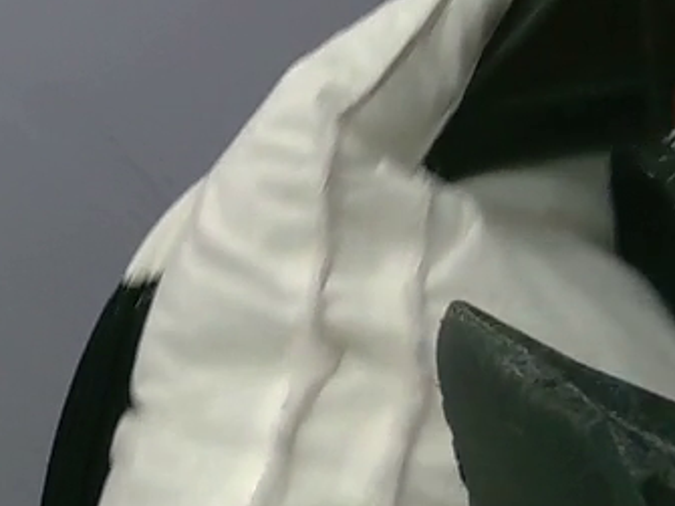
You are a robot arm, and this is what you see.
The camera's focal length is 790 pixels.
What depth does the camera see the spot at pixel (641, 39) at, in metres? 0.240 m
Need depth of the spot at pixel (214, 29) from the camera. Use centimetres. 67.0 cm
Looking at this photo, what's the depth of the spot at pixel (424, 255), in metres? 0.228 m
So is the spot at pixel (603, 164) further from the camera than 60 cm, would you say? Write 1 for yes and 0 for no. 0
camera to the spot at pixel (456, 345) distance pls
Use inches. 5.6 in
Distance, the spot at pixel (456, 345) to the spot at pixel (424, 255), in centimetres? 8.7 cm
